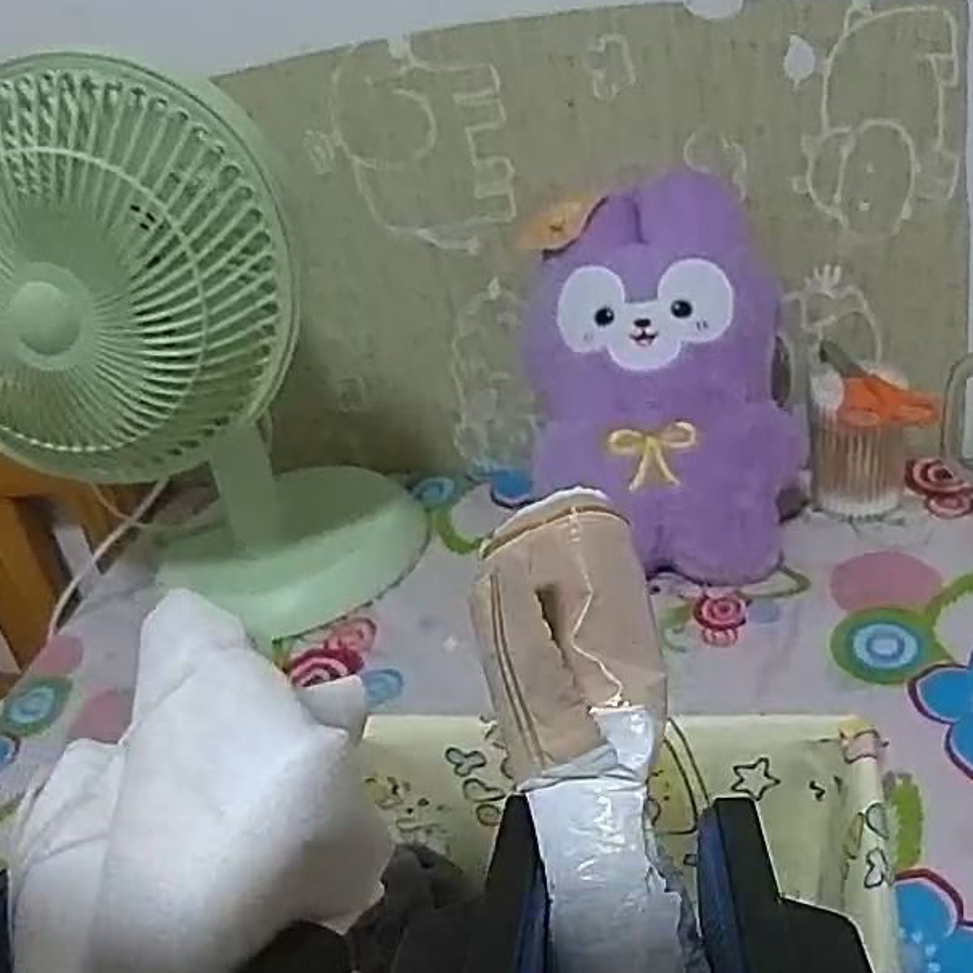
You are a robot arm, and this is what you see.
**More than 0.2 meters wide: is that true of the purple plush?
(1) No
(2) Yes**
(1) No

**Next: the white cloth at pixel <163, 853> or the purple plush, which is closer to the camera?
(1) the purple plush
(2) the white cloth**
(2) the white cloth

**How far does the white cloth at pixel <163, 853> sit from the purple plush at pixel <653, 316>?
(1) 0.645 meters
(2) 0.419 meters**
(2) 0.419 meters

